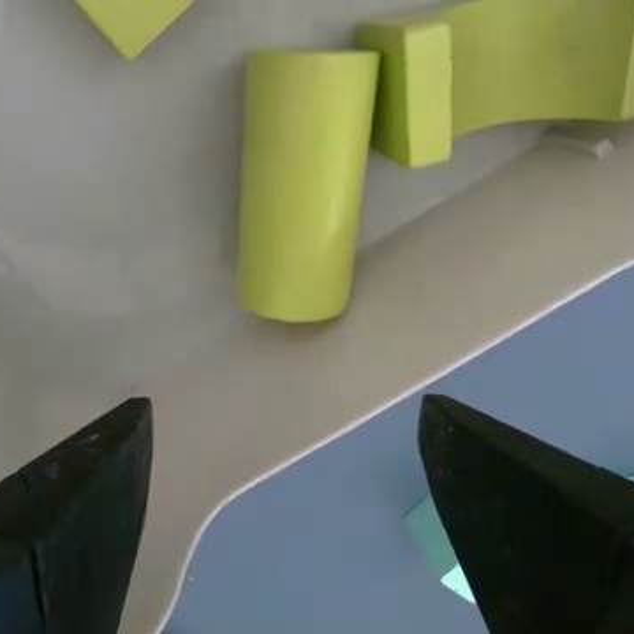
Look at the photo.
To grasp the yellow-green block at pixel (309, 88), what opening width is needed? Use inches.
1.1 inches
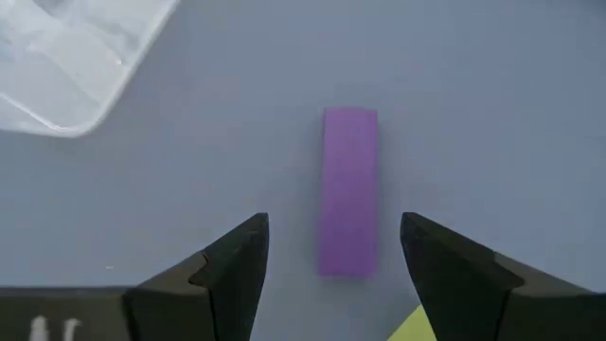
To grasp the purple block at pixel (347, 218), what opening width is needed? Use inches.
0.9 inches
